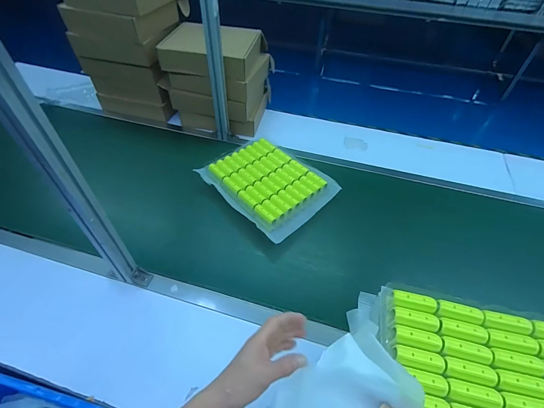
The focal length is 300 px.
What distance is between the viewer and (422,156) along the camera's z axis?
4.273 ft

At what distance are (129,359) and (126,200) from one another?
1.429 ft

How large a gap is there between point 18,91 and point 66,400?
1.996 ft

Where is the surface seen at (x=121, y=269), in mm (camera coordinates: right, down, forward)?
(-380, 165, 748)

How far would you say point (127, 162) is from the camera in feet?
2.71

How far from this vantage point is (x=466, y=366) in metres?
0.47

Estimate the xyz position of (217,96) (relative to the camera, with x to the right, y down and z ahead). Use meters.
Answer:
(-0.197, -0.389, 1.073)

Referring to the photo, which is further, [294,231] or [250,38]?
[250,38]

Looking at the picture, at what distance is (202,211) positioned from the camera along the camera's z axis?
0.96 m

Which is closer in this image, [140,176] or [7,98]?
[7,98]

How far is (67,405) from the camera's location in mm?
614

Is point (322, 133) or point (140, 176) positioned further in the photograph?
point (322, 133)

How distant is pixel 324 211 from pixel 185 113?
76.0 cm

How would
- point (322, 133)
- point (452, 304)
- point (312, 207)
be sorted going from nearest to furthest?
1. point (452, 304)
2. point (312, 207)
3. point (322, 133)

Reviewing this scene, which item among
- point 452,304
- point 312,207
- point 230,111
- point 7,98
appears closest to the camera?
point 7,98

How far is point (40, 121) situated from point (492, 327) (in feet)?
2.68

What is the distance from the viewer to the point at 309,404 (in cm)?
30.7

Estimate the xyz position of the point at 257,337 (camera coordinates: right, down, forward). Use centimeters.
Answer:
(-1.9, 18.2, 40.3)

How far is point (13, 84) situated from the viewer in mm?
403

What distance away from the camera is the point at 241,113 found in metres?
1.15

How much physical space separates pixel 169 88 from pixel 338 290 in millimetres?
972

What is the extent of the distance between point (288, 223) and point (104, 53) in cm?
105.9

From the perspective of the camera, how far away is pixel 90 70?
124.3 centimetres
